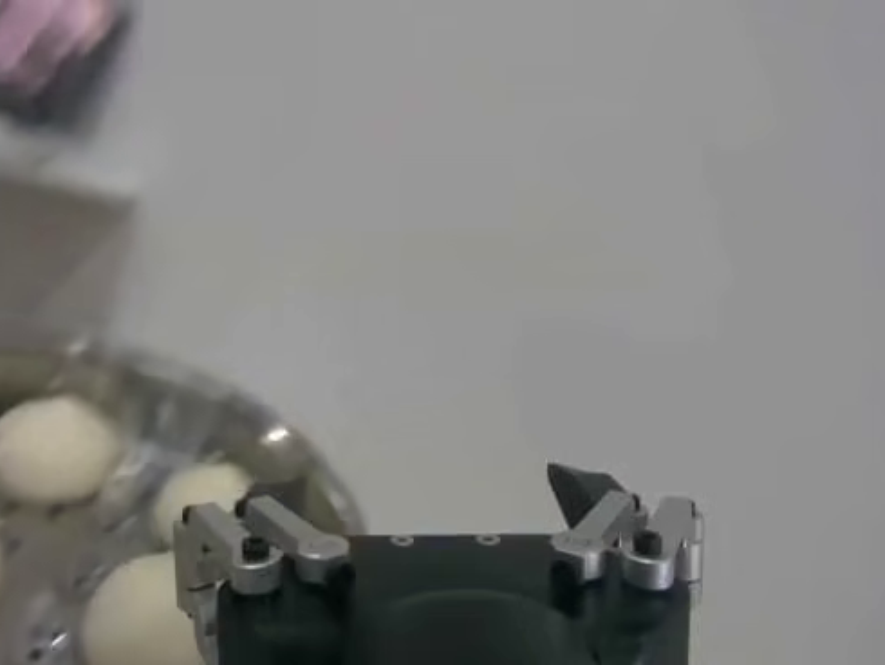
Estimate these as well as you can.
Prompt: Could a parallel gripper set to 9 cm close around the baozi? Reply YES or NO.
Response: YES.

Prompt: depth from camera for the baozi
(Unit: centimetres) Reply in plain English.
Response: It's 36.9 cm away.

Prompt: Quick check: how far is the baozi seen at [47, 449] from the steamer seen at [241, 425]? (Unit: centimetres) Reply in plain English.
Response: They're about 12.6 cm apart.

